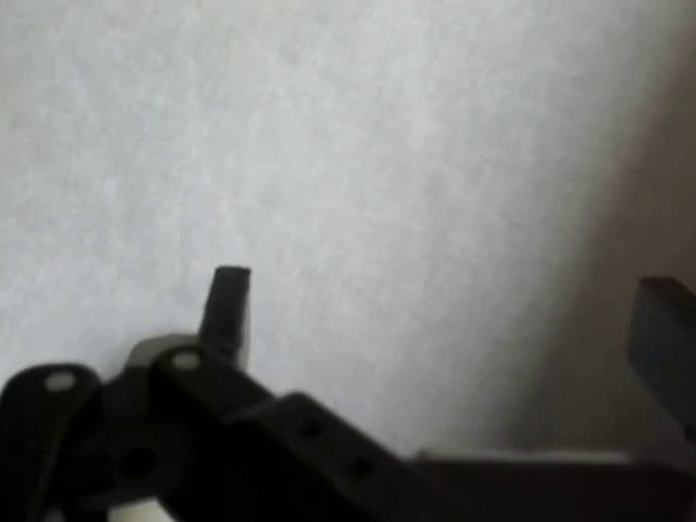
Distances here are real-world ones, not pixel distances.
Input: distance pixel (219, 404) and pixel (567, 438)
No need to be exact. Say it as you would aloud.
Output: three hundred thirty-six millimetres
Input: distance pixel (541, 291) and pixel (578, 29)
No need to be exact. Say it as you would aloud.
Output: one hundred thirty-four millimetres
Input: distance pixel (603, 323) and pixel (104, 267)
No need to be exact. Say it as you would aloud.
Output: two hundred eighty-two millimetres
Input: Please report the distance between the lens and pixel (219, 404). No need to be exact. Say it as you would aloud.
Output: one hundred three millimetres
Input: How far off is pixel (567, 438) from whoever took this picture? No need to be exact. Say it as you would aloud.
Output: four hundred one millimetres
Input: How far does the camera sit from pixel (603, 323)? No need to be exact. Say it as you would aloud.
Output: three hundred eighty-seven millimetres
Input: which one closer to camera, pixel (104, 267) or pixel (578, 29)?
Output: pixel (578, 29)
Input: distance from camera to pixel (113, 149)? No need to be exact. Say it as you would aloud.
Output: three hundred ninety-nine millimetres
